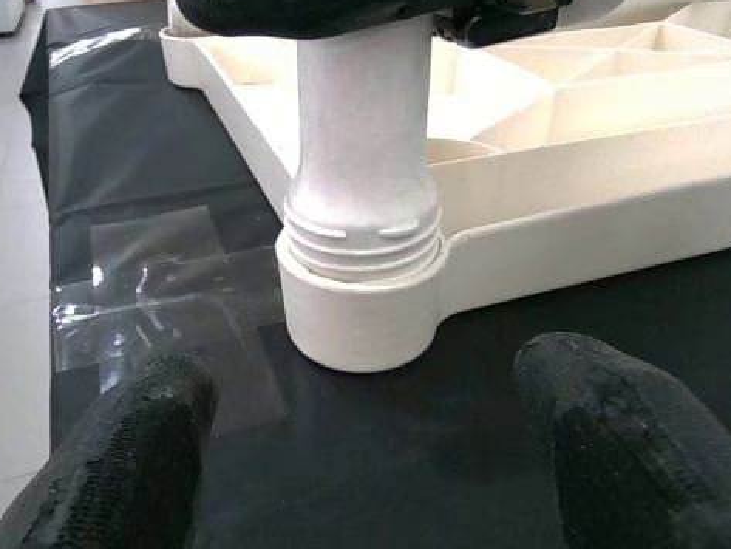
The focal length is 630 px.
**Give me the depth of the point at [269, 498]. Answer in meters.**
approx. 0.186 m

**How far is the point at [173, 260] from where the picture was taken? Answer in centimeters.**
approx. 29.6 cm

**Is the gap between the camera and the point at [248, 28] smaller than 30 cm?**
yes

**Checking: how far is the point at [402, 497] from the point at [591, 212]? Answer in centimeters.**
approx. 13.1 cm

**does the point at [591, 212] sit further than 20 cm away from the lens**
yes

